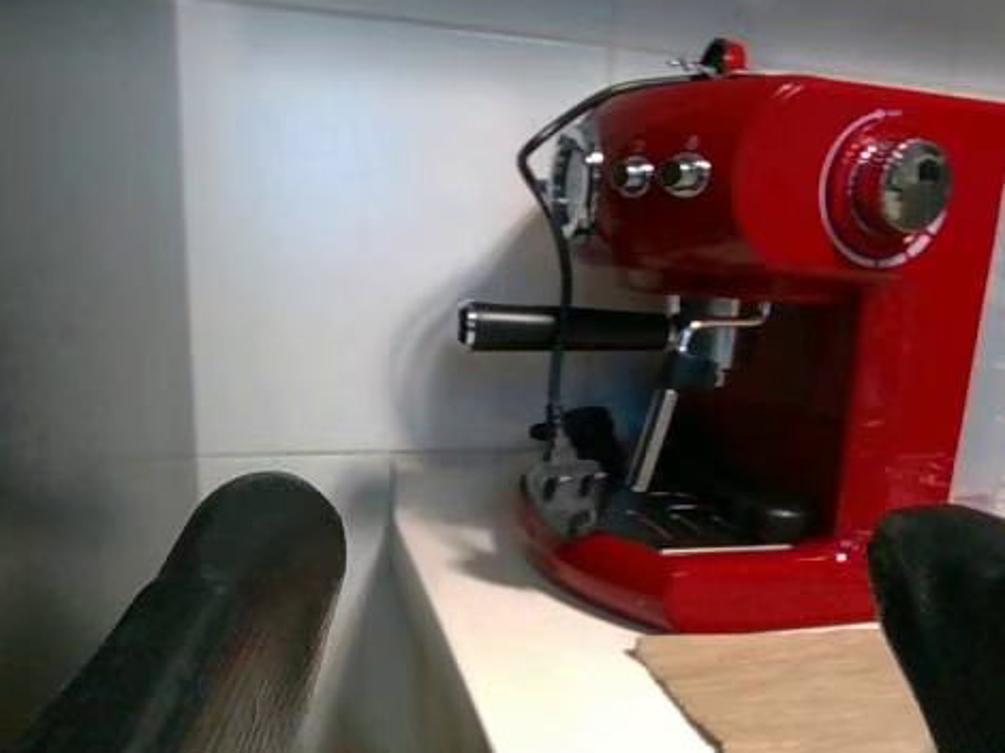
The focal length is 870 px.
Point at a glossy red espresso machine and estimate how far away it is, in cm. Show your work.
Pixel: (841, 238)
Endpoints: (677, 629), (802, 76)
Size in pixels = √((802 - 677)² + (629 - 76)²) = 567 px
Real size ≈ 26.3 cm
Distance from the camera = focal length × real size / size in pixels = 870 × 26.3 / 567 = 40.4 cm
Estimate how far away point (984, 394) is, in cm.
46.4
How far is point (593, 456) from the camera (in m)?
0.568
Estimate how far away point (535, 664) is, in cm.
39.5
